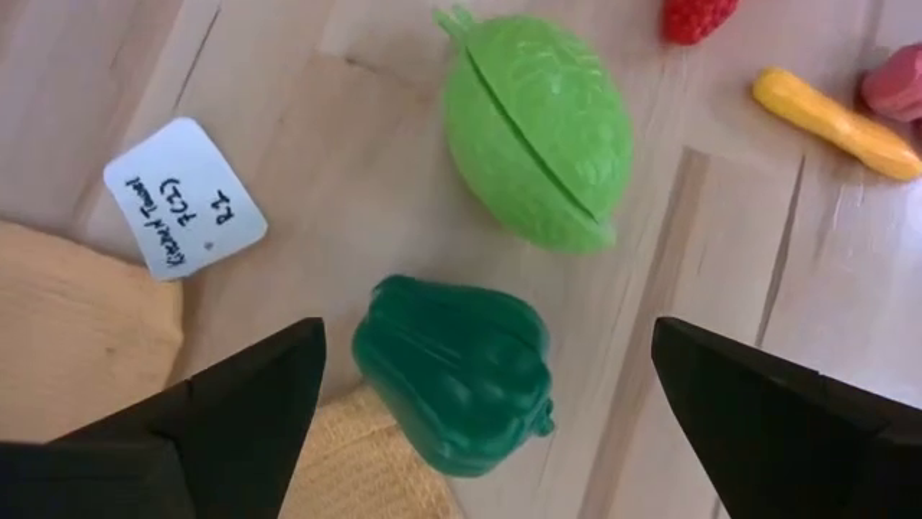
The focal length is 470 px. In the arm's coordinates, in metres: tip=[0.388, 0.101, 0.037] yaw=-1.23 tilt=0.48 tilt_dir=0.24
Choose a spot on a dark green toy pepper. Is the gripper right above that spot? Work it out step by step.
Dark green toy pepper: pixel (450, 345)
Spot straight below the gripper: (498, 336)
Error right in the image: about -0.011 m
Error up in the image: about -0.002 m
Image right, in the arm's axes = (cos(yaw), sin(yaw)) = (cos(-1.23), sin(-1.23)) = (0.334, -0.942)
Image up, in the arm's axes = (-sin(yaw), cos(yaw)) = (0.942, 0.334)
Move = error right * image right + error up * image up = -0.011 * (0.334, -0.942) + (-0.002) * (0.942, 0.334) = (-0.006, 0.010) m
New position = tip + move = (0.388, 0.101) + (-0.006, 0.010) = (0.382, 0.111) m
Length of the move = sqrt((-0.006)^2 + 0.010^2) = 0.012 m
Lined up (within 0.02 m)? 0.012 < 0.02, so yes
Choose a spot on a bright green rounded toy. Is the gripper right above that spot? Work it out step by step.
Bright green rounded toy: pixel (536, 116)
Spot straight below the gripper: (498, 336)
Error right in the image: about 0.009 m
Error up in the image: about 0.052 m
Image right, in the arm's axes = (cos(yaw), sin(yaw)) = (cos(-1.23), sin(-1.23)) = (0.334, -0.942)
Image up, in the arm's axes = (-sin(yaw), cos(yaw)) = (0.942, 0.334)
Move = error right * image right + error up * image up = 0.009 * (0.334, -0.942) + 0.052 * (0.942, 0.334) = (0.052, 0.009) m
New position = tip + move = (0.388, 0.101) + (0.052, 0.009) = (0.440, 0.110) m
Length of the move = sqrt(0.052^2 + 0.009^2) = 0.053 m
Lined up (within 0.02 m)? 0.053 >= 0.02, so no
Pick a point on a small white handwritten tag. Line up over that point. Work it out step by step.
Small white handwritten tag: pixel (193, 215)
Spot straight below the gripper: (498, 336)
Error right in the image: about -0.091 m
Error up in the image: about 0.036 m
Image right, in the arm's axes = (cos(yaw), sin(yaw)) = (cos(-1.23), sin(-1.23)) = (0.334, -0.942)
Image up, in the arm's axes = (-sin(yaw), cos(yaw)) = (0.942, 0.334)
Move = error right * image right + error up * image up = -0.091 * (0.334, -0.942) + 0.036 * (0.942, 0.334) = (0.004, 0.098) m
New position = tip + move = (0.388, 0.101) + (0.004, 0.098) = (0.392, 0.199) m
Length of the move = sqrt(0.004^2 + 0.098^2) = 0.098 m
Already lined up (within 0.02 m)? 0.098 >= 0.02, so no
